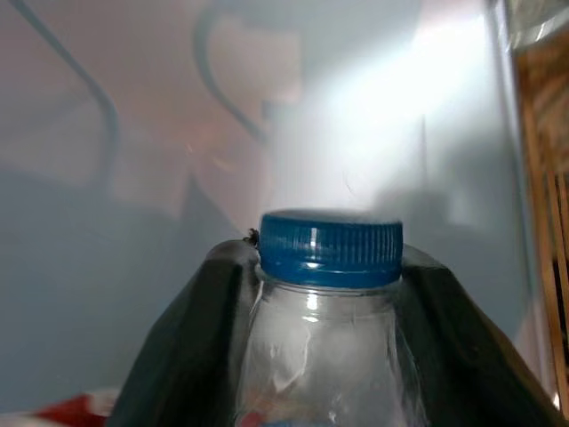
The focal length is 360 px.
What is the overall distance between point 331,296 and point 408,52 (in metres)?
0.109

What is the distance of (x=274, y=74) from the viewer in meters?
0.168

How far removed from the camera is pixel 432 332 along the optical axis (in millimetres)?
67

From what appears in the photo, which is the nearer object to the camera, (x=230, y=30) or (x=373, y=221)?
(x=373, y=221)

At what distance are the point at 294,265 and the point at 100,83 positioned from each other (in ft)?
0.531

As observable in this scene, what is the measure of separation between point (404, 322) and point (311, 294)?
0.021m

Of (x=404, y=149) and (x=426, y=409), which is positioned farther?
(x=404, y=149)

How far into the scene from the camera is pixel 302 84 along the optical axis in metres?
0.169

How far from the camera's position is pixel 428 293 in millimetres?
73

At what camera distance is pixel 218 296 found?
7.1 centimetres

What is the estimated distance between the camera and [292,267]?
0.074 m

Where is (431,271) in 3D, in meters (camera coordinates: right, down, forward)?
(0.032, 0.013, 0.079)

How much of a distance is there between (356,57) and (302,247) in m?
0.110

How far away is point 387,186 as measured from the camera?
14.2cm

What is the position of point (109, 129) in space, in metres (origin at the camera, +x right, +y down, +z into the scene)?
(-0.101, -0.049, 0.205)

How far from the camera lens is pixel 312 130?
16.9 cm

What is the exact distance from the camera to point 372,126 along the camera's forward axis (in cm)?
15.0

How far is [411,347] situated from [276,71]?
135 mm

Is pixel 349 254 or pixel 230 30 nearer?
pixel 349 254

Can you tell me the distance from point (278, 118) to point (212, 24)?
0.054 meters

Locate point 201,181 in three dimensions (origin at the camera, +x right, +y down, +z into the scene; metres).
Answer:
(-0.052, -0.020, 0.220)
